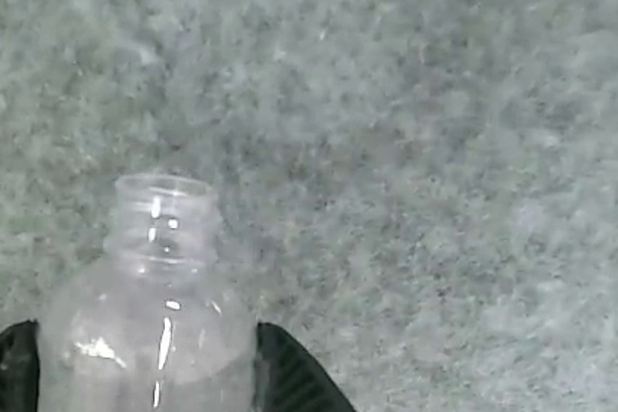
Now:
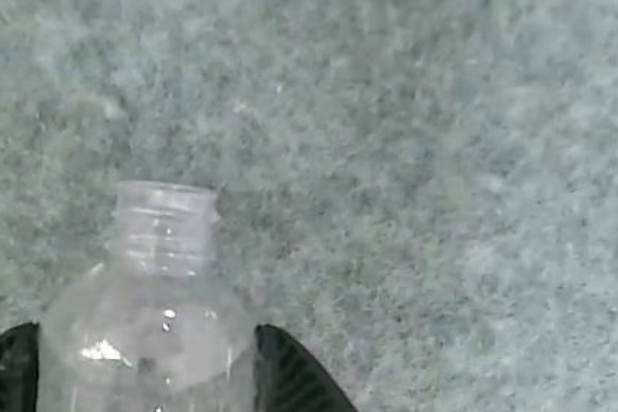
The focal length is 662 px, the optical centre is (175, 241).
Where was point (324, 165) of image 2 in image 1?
[366, 116]
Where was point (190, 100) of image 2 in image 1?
[228, 47]
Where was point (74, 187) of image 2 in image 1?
[110, 134]
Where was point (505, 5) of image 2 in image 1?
out of view
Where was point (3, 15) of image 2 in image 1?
out of view
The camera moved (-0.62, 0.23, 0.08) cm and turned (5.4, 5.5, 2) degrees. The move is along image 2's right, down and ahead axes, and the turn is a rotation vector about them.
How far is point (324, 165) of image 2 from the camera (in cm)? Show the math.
Match in image 1: (366, 116)
Lens distortion: small
With the camera's turn undone = (366, 116) rotated by (-5.4, -5.5, -2) degrees = (294, 176)
Shift in x = 294 - 324 = -30 px
Pixels from centre = 294 - 175 = 119 px
Depth = (focal length · move right - pixels from centre · move ahead) / shift = (662 · (-0.62) - 119 · 0.08) / (-30) = (-410.44 - 9.52) / (-30) = -419.96 / (-30) = 14.0 cm
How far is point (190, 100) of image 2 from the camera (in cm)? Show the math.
Match in image 1: (228, 47)
Lens distortion: small
With the camera's turn undone = (228, 47) rotated by (-5.4, -5.5, -2) degrees = (158, 113)
Shift in x = 158 - 190 = -32 px
Pixels from centre = 158 - 175 = -17 px
Depth = (focal length · move right - pixels from centre · move ahead) / shift = (662 · (-0.62) - (-17) · 0.08) / (-32) = (-410.44 - (-1.36)) / (-32) = -409.08 / (-32) = 12.8 cm
